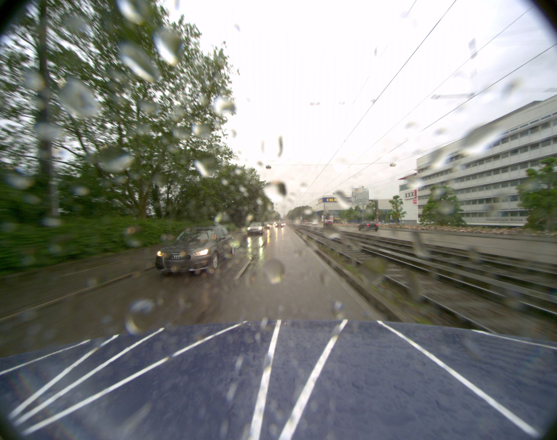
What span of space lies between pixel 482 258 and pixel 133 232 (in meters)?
16.6

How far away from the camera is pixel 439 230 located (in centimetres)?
2675

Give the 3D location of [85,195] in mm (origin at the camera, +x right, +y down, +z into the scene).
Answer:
(-10542, -1470, 10639)

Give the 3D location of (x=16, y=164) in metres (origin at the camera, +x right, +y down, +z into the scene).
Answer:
(-17.35, -3.79, 12.89)

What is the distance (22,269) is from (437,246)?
1829 centimetres

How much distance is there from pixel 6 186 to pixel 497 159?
74.6 metres

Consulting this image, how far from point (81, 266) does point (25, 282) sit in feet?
6.19

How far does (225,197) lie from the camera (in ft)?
128

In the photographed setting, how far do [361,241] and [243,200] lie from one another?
2544 cm

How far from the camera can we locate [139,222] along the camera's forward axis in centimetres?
1258

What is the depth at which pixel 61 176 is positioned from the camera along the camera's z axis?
9810 millimetres

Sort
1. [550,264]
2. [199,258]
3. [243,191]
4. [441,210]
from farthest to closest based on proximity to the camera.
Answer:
1. [243,191]
2. [441,210]
3. [550,264]
4. [199,258]

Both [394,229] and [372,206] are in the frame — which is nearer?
[394,229]

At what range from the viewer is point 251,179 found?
138 feet

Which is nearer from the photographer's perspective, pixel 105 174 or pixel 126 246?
pixel 126 246

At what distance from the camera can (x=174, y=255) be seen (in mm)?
5497

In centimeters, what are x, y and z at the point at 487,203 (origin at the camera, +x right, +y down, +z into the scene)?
(5256, -460, 4954)

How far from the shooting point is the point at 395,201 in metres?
39.8

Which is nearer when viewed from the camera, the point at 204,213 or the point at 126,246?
the point at 126,246

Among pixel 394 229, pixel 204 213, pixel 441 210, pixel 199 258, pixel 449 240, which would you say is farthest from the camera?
pixel 394 229

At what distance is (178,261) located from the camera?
17.9 ft

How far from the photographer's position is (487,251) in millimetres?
9714

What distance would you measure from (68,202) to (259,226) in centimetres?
1497
